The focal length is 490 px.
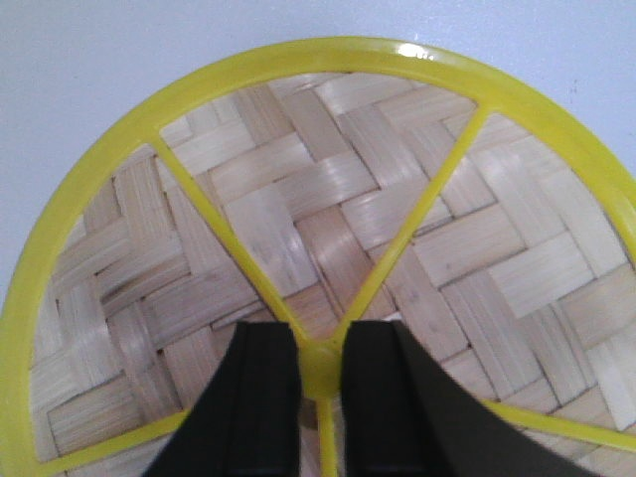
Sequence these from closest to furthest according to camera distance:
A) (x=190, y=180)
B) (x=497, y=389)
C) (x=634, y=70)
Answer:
(x=497, y=389), (x=190, y=180), (x=634, y=70)

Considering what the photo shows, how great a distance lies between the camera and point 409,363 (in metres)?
0.092

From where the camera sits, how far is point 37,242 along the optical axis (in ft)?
0.543

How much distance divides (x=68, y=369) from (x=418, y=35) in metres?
0.278

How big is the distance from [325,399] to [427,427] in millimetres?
57

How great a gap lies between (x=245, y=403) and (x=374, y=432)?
0.073 feet

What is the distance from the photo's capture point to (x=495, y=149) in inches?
6.07

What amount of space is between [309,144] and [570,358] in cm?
9.9

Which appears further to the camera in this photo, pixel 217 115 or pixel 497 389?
pixel 217 115

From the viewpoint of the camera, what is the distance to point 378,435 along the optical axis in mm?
79

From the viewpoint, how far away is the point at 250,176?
0.504 ft

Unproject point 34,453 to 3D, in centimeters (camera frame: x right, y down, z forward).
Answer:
(-8.7, 7.1, 15.3)

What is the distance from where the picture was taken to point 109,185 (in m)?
0.166

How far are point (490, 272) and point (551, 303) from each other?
19 mm

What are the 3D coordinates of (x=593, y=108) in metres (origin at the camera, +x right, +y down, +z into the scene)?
(0.169, -0.072, 0.300)

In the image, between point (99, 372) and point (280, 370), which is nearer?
point (280, 370)

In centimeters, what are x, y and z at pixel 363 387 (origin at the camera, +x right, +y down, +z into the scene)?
(0.9, 3.0, 9.1)

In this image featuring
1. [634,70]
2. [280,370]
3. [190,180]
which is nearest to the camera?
[280,370]

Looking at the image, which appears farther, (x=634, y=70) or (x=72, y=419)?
(x=634, y=70)

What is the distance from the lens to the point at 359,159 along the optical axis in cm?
15.1

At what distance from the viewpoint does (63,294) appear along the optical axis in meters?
0.160

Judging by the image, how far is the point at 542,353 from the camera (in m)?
0.139

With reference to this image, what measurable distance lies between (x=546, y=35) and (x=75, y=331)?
12.27 inches
